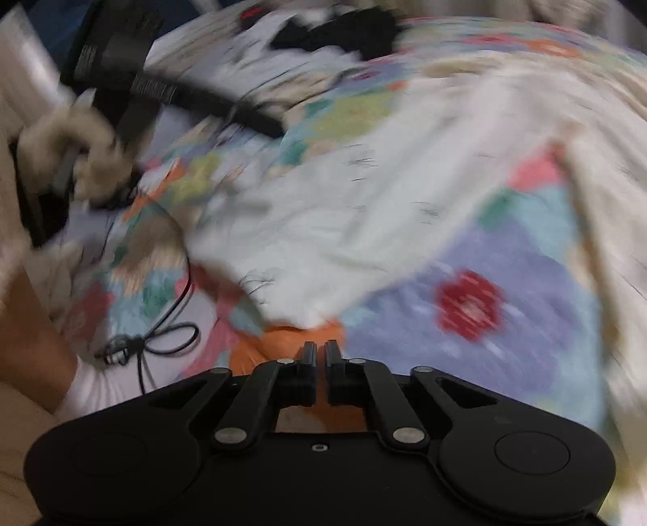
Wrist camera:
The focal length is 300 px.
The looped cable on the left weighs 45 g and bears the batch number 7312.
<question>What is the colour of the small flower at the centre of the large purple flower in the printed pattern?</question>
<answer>Red</answer>
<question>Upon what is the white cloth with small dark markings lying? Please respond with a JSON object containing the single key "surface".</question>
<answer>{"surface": "a multicoloured floral fabric cover"}</answer>
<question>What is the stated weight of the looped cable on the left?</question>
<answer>45 g</answer>
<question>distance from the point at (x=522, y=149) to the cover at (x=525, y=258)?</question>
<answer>Roughly 141 mm.</answer>
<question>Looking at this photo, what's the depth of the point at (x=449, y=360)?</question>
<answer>Looks like 168 mm.</answer>
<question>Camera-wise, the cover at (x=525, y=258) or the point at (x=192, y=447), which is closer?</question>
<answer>Should be the point at (x=192, y=447).</answer>
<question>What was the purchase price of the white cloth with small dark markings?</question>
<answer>The price of the white cloth cannot be determined from the photo.</answer>
